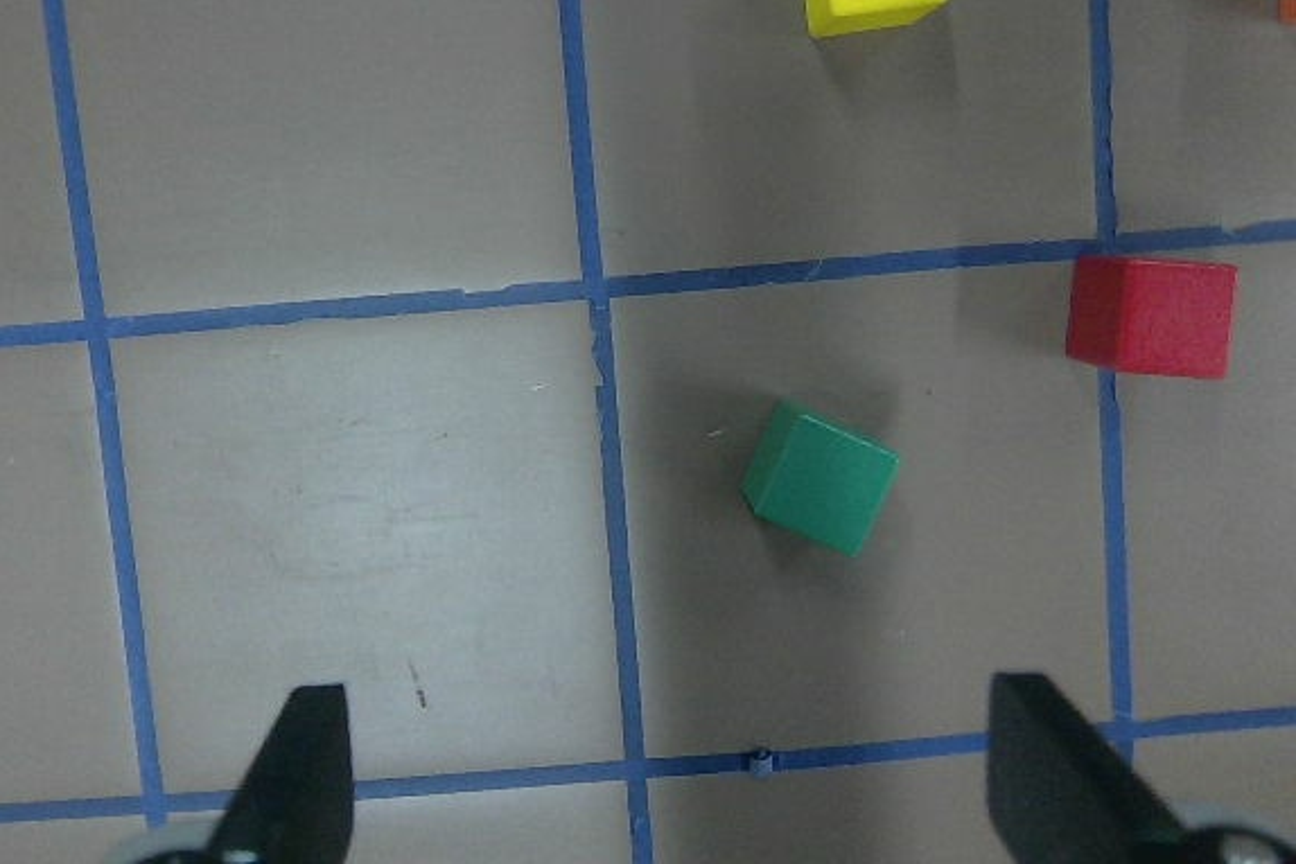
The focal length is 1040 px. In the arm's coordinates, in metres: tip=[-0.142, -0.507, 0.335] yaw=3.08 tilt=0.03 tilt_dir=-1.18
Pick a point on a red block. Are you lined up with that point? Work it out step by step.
Red block: pixel (1148, 316)
Spot straight below the gripper: (614, 387)
Offset right in the picture ~ 0.227 m
Offset up in the picture ~ 0.036 m
Picture right, in the arm's axes = (cos(yaw), sin(yaw)) = (cos(3.08), sin(3.08)) = (-0.998, 0.062)
Picture up, in the arm's axes = (-sin(yaw), cos(yaw)) = (-0.062, -0.998)
Move = offset right * picture right + offset up * picture up = 0.227 * (-0.998, 0.062) + 0.036 * (-0.062, -0.998) = (-0.229, -0.022) m
Goal = tip + move = (-0.142, -0.507) + (-0.229, -0.022) = (-0.371, -0.529) m
Length of the move = sqrt((-0.229)**2 + (-0.022)**2) = 0.230 m
Lined up (within 0.02 m)? 0.230 >= 0.02, so no
